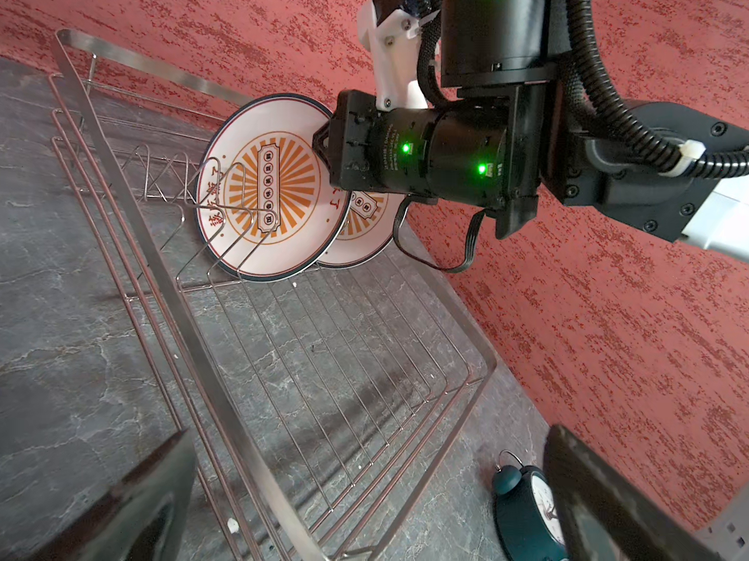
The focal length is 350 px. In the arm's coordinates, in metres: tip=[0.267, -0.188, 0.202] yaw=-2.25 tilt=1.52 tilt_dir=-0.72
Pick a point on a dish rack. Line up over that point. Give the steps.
Dish rack: pixel (323, 373)
Where the gripper would land: below the picture
Offset right in the picture ≈ 0.091 m
Offset up in the picture ≈ 0.204 m
Picture right, in the arm's axes = (cos(yaw), sin(yaw)) = (cos(-2.25), sin(-2.25)) = (-0.628, -0.778)
Picture up, in the arm's axes = (-sin(yaw), cos(yaw)) = (0.778, -0.628)
Move = offset right · picture right + offset up · picture up = 0.091 · (-0.628, -0.778) + 0.204 · (0.778, -0.628) = (0.102, -0.199) m
New position = tip + move = (0.267, -0.188) + (0.102, -0.199) = (0.369, -0.387) m
Distance to move = √(0.102² + (-0.199)²) = 0.224 m
Already lined up (within 0.02 m)? 0.224 ≥ 0.02, so no
